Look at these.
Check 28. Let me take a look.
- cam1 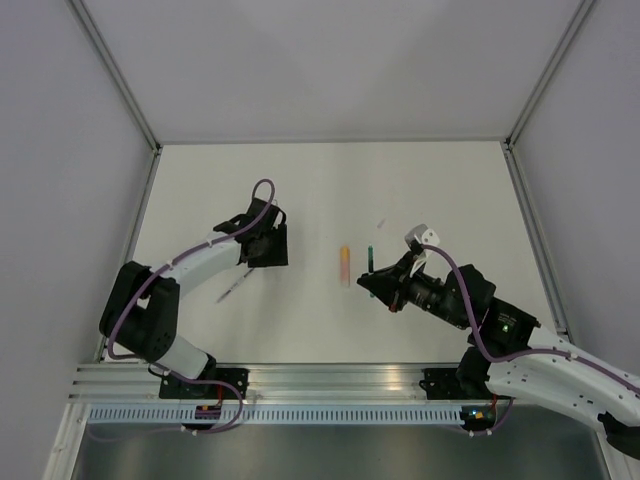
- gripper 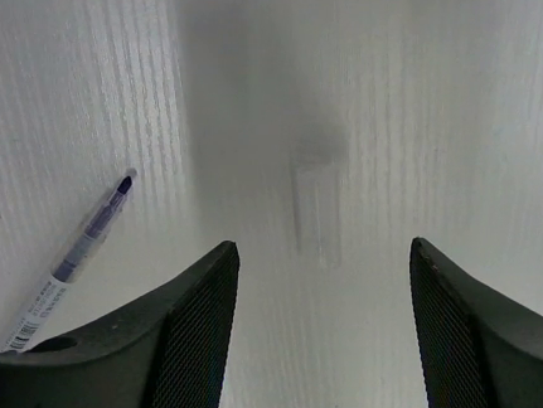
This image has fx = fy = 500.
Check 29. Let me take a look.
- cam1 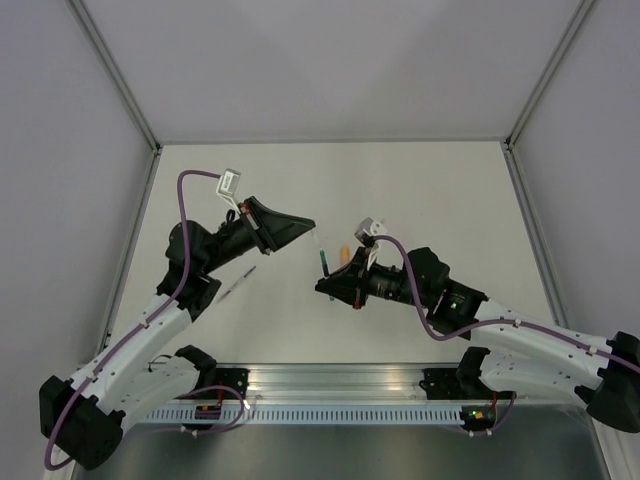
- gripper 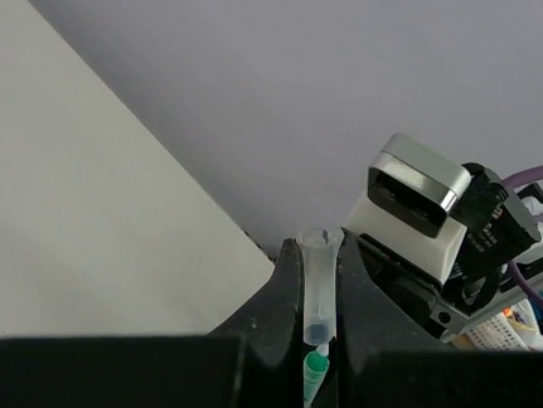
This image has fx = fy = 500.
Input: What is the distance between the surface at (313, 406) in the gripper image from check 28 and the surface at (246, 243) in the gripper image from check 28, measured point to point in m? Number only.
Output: 0.09
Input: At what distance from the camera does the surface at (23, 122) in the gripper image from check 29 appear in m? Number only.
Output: 0.62
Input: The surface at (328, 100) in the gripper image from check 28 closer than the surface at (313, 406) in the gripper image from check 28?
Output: yes
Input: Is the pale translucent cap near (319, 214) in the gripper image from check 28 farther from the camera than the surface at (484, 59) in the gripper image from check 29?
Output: no
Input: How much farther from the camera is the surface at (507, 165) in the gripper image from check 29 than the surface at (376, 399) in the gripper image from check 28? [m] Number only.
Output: 0.50
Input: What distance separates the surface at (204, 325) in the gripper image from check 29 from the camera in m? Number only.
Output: 0.64
